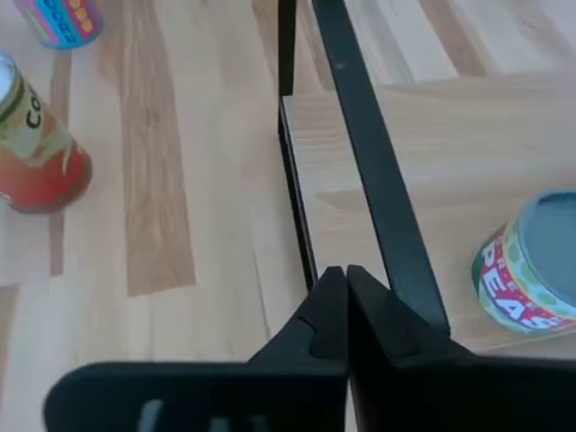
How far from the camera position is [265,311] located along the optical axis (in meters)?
0.268

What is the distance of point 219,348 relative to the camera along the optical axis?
0.840 feet

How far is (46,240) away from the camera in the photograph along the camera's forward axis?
11.31 inches

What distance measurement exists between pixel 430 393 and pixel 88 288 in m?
0.273

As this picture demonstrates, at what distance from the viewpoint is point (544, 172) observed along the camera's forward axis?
0.277m

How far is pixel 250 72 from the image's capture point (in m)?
0.372

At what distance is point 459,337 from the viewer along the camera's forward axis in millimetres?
221

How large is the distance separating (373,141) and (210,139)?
0.242m

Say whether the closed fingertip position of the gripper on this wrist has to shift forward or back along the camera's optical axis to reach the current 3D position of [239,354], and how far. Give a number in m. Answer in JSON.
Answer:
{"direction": "forward", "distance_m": 0.146}

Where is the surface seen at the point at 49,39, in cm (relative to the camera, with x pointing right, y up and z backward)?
(-21.9, 16.3, -36.8)

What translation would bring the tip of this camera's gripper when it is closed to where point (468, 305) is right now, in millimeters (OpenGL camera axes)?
(93, -34, -121)

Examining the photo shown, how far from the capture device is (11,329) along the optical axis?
258 mm

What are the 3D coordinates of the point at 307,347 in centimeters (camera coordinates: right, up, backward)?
(0.3, -2.1, -6.3)

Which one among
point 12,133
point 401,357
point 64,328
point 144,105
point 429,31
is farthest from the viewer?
point 429,31

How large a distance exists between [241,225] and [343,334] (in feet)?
0.770

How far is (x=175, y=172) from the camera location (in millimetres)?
318

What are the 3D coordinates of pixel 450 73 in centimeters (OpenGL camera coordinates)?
(16.1, 14.1, -38.2)

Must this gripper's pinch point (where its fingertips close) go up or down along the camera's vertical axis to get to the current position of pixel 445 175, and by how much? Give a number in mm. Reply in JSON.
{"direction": "up", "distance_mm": 48}

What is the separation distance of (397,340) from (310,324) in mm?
15

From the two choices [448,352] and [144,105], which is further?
[144,105]

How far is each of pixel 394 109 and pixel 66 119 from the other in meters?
0.272

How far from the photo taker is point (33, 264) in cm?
27.9

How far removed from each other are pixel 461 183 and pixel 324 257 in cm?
11.4

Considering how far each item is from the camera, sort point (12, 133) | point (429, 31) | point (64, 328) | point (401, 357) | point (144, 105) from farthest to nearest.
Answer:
point (429, 31)
point (144, 105)
point (64, 328)
point (12, 133)
point (401, 357)

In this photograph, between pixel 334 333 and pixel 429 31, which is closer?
pixel 334 333

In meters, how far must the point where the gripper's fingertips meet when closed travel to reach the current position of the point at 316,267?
0.130
